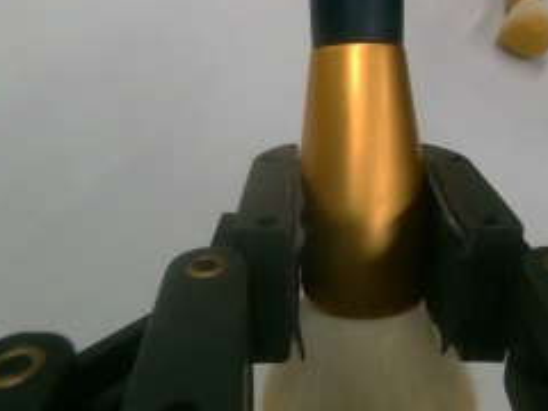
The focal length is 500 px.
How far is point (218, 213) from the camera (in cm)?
19.3
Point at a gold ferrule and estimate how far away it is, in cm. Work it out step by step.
Location: (361, 170)
Edges: (361, 44), (361, 316)
Apparent span = 316 − 44 = 272 px
True span ≈ 4.1 cm
Depth = focal length × true span ÷ apparent span = 500 × 4.1 ÷ 272 = 7.5 cm
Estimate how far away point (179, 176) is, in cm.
19.8
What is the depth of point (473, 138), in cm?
23.7
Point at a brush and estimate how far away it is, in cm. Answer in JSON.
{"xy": [368, 332], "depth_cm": 7.6}
